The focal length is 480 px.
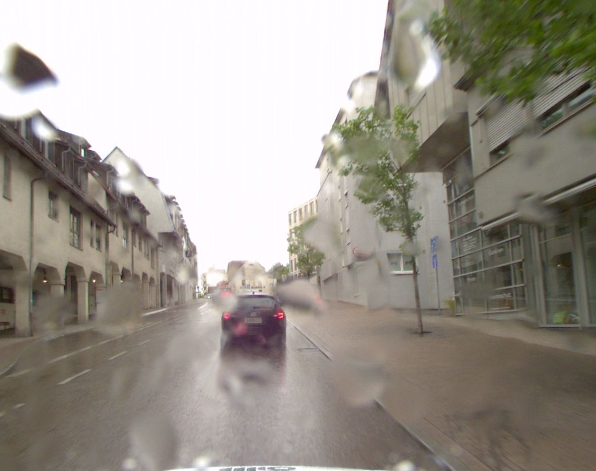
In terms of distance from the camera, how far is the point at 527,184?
1141 cm

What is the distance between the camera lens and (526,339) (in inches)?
447

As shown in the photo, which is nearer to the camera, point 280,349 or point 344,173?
point 280,349

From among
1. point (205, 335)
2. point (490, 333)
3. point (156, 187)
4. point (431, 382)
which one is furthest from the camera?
point (156, 187)

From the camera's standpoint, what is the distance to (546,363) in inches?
329

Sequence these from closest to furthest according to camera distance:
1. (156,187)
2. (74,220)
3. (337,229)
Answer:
(74,220) < (337,229) < (156,187)

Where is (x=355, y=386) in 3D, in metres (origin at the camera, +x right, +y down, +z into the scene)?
(0.86, 2.29, 7.32)

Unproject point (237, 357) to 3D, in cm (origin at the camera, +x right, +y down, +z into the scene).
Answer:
(-153, 299, 1164)

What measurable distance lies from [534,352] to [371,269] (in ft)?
71.6

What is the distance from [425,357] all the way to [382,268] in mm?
20763

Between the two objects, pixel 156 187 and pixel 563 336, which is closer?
pixel 563 336

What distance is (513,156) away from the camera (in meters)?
12.0

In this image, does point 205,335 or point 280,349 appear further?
point 205,335

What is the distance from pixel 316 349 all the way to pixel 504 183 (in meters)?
5.98

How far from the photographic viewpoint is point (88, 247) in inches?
988

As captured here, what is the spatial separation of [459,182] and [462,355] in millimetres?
11083

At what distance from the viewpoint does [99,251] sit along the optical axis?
88.7 feet

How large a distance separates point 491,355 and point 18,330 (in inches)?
777

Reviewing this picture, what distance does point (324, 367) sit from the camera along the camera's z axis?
9.18 metres

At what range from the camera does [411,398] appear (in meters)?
6.31

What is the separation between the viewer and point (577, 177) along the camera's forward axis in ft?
32.2

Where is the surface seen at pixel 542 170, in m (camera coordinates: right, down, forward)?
(5.04, -1.28, 10.83)

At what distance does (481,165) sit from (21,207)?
51.2 ft
